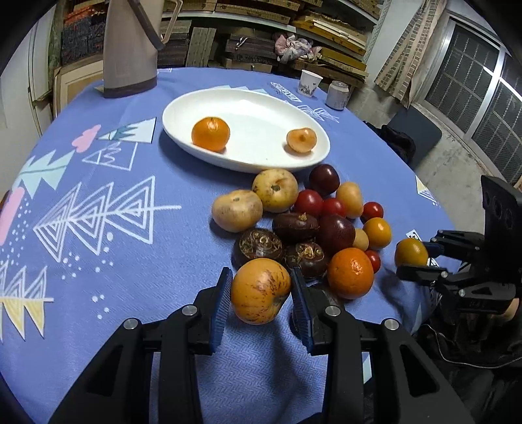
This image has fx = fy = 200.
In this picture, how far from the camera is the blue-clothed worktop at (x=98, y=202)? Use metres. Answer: 0.162 metres
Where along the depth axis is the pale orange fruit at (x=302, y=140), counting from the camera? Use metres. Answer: 0.258 metres
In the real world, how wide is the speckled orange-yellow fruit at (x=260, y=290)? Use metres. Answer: 0.032 metres
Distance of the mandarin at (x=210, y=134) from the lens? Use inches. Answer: 8.3 inches
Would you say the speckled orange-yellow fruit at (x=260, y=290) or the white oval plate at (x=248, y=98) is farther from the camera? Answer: the white oval plate
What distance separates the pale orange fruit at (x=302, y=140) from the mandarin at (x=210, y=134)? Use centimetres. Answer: 12.4 centimetres
